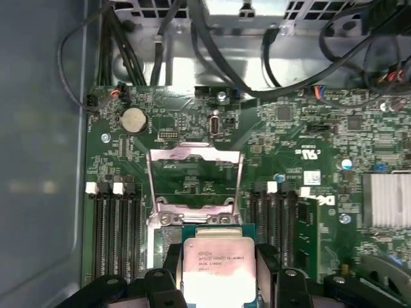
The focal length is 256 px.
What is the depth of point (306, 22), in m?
0.222
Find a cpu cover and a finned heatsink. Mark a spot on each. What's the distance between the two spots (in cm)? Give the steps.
Cpu cover: at (195, 154), depth ≈ 20.6 cm
Finned heatsink: at (385, 199), depth ≈ 19.4 cm
Gap in the image plane ≈ 15.1 cm
Depth gap = 20.6 - 19.4 = 1.2 cm
Total distance = √(gap in the image plane² + depth gap²) = √(15.1² + 1.2²) = 15.1 cm
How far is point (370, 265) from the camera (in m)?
0.169
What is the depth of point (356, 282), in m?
0.104
